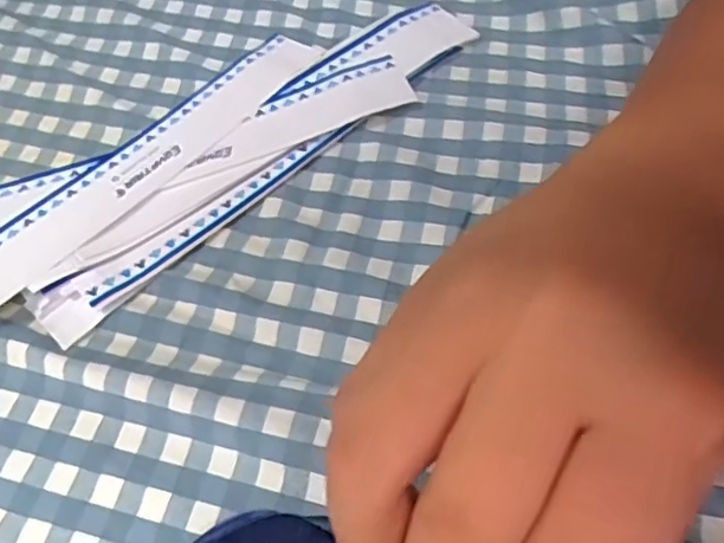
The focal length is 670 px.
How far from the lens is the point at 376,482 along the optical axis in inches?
5.59

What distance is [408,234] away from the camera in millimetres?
283

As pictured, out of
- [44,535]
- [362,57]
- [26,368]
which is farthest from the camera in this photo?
[362,57]

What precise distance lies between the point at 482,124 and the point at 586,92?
0.054m

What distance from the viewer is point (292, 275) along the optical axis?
0.901 ft

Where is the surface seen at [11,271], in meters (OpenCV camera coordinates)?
(-0.141, 0.000, 0.266)

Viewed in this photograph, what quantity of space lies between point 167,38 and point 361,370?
268 millimetres

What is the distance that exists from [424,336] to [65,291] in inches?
7.18

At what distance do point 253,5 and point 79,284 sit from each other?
187 mm

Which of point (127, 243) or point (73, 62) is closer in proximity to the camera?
point (127, 243)

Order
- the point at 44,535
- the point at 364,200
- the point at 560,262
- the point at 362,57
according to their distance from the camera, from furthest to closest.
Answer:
the point at 362,57 → the point at 364,200 → the point at 44,535 → the point at 560,262

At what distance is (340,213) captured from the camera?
0.292 metres

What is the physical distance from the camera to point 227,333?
10.41 inches

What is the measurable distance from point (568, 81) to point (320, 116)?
12.0cm

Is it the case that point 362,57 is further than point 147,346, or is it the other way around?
point 362,57

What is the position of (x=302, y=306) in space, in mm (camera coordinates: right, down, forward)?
(-24, 14, 269)

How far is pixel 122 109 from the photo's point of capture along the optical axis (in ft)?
1.080

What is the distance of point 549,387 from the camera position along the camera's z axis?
128 millimetres

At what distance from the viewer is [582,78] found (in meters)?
0.321

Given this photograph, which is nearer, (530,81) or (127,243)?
(127,243)

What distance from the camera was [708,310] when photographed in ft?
0.422

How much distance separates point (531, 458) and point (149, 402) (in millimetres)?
160

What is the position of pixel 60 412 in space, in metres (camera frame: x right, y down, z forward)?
(-0.114, 0.053, 0.251)
